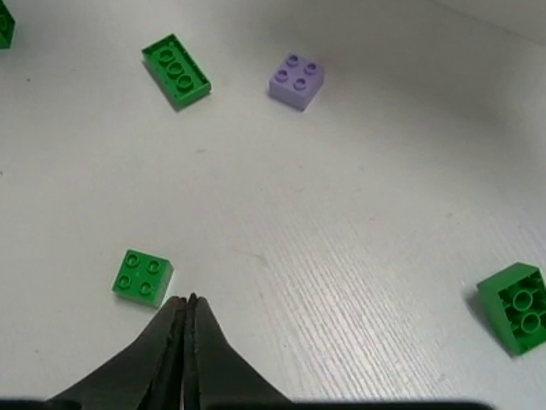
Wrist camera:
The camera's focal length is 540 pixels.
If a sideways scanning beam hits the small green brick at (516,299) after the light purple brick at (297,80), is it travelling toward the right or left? Right.
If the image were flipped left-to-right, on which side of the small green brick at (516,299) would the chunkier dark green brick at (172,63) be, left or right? Right.
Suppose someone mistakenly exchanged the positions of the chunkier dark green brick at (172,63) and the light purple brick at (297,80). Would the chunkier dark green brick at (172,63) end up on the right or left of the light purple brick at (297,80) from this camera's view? Right.
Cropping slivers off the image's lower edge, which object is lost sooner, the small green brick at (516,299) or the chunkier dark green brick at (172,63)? The small green brick.
